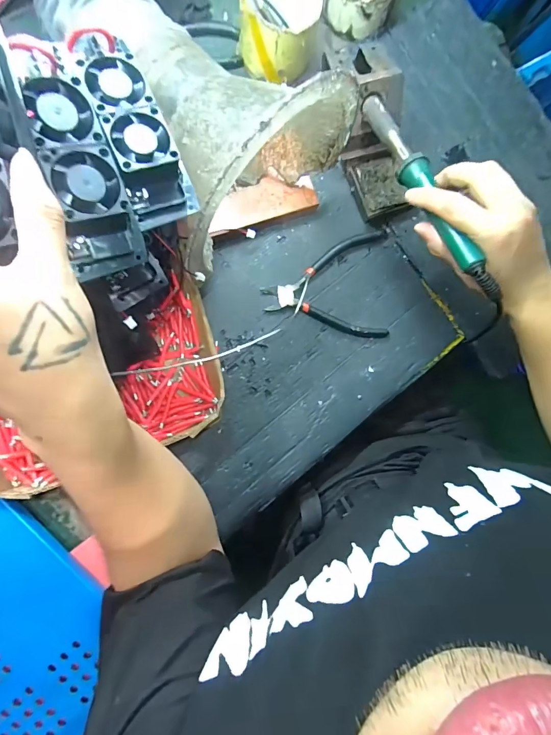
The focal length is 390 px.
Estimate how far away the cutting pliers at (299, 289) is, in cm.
44.7
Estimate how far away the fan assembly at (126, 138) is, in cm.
26.1
